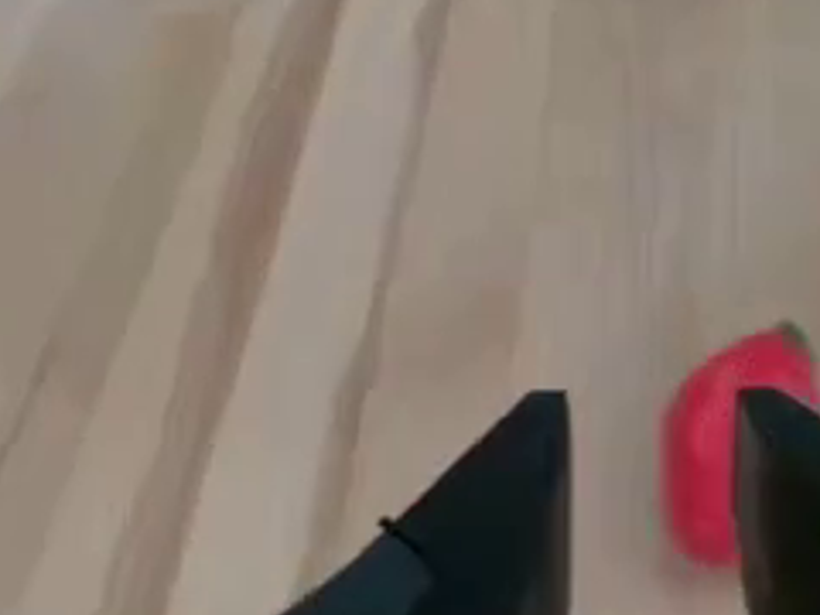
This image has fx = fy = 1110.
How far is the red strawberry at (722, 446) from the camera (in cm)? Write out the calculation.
Physical size: about 7.1 cm
Opposite edges: (673, 535), (789, 326)
Apparent size = sqrt((789 - 673)^2 + (535 - 326)^2) = 239 px
Depth = focal length * physical size / apparent size = 1110 * 7.1 / 239 = 33.0 cm
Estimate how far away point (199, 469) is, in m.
0.359
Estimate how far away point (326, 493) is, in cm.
35.2
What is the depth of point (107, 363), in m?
0.386
